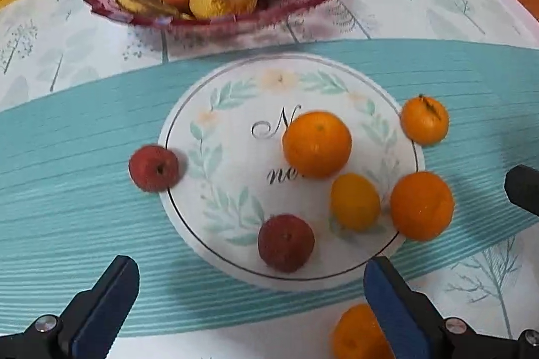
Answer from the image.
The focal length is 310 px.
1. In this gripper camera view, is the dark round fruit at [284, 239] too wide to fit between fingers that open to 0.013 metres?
Yes
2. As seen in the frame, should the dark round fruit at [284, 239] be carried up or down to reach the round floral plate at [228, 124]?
up
